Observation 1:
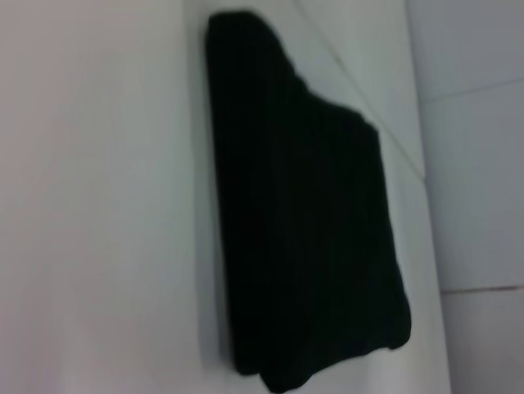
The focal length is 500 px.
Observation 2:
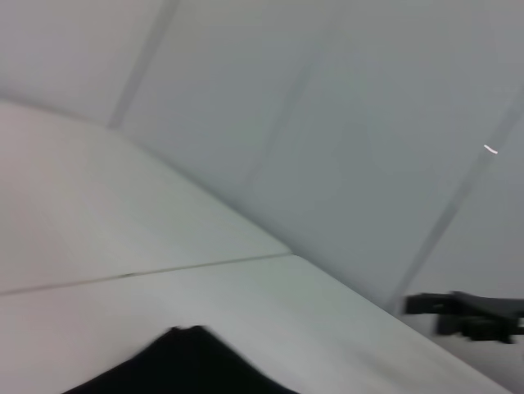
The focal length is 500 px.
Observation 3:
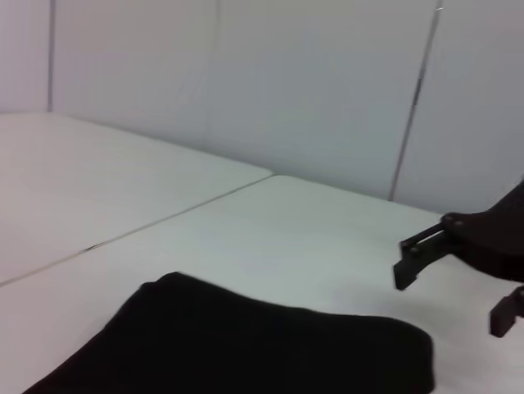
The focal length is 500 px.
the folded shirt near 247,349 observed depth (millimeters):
372
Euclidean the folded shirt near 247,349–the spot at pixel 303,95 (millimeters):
563
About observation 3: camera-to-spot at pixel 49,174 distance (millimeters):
689
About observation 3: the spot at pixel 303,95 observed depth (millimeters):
848
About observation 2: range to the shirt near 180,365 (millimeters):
439
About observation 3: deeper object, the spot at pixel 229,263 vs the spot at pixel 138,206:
spot at pixel 138,206
